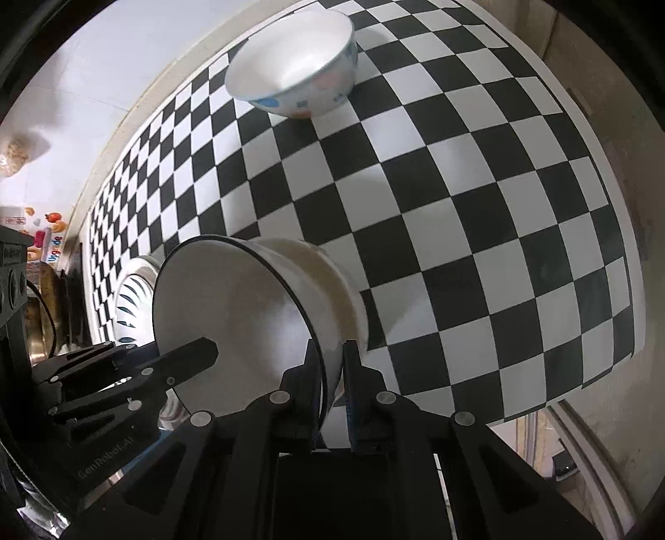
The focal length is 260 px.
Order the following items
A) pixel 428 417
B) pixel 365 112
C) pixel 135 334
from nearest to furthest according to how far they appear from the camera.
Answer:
pixel 428 417, pixel 365 112, pixel 135 334

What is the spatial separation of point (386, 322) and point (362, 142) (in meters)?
0.14

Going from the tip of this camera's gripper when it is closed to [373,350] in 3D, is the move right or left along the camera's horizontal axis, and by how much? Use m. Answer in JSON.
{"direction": "right", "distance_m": 0.031}

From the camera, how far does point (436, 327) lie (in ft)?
0.56

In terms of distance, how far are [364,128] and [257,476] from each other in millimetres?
223

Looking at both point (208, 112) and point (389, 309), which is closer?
point (389, 309)

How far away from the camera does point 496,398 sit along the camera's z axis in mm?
152

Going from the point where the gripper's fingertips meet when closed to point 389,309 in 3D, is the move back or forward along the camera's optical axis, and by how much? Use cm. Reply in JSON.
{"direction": "forward", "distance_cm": 5.2}

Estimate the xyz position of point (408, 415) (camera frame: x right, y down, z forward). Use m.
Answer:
(0.023, 0.040, 0.067)

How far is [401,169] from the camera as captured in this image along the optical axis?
17.4 centimetres

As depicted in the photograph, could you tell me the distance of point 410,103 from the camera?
16.7 cm

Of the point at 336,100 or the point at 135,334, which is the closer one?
the point at 336,100

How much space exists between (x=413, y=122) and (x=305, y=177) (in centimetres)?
10.1

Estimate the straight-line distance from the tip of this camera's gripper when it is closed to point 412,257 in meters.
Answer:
0.09

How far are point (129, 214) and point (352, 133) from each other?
15.25 inches

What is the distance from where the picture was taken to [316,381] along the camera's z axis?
91 millimetres

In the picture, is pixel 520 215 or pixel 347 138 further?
pixel 347 138

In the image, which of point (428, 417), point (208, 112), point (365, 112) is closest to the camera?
point (428, 417)

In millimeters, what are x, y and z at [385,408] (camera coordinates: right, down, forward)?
(17, 40, 72)

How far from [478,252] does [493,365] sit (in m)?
0.08

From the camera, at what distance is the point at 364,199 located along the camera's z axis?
0.18m

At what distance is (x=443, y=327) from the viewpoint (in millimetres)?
168

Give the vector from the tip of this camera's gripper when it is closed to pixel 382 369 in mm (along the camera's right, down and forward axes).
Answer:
(38, 32, 57)

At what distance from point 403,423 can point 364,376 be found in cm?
3.1

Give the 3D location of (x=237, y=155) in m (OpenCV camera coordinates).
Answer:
(-0.096, -0.129, 0.229)

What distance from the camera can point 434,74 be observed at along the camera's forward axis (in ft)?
0.51

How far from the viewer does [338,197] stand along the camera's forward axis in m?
0.19
